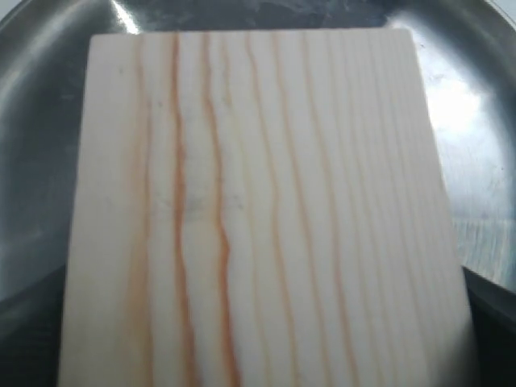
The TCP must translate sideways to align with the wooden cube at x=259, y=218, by 0.001 m left.
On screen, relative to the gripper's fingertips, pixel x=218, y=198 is higher.
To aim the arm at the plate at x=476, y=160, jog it 0.086 m right and 0.021 m up.
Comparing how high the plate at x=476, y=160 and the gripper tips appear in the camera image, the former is higher.
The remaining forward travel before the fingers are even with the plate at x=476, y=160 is 0.052 m.
